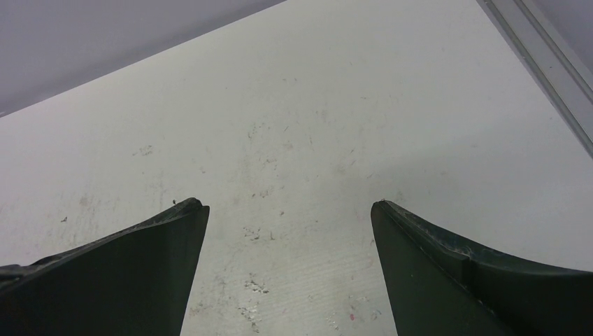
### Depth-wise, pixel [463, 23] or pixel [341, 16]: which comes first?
Pixel [463, 23].

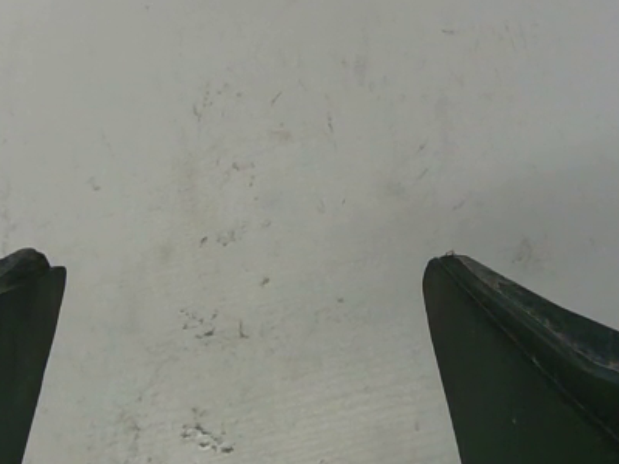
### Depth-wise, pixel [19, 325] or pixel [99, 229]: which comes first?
Pixel [19, 325].

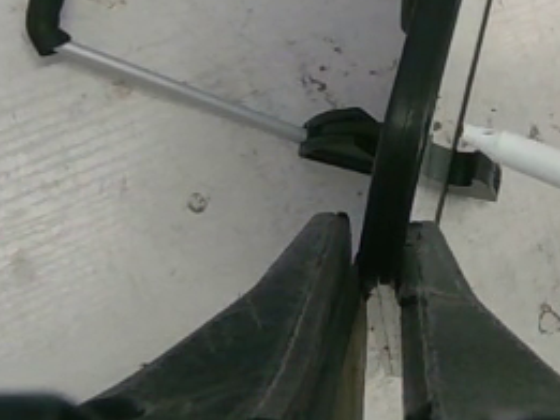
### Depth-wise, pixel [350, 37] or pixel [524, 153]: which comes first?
Pixel [524, 153].

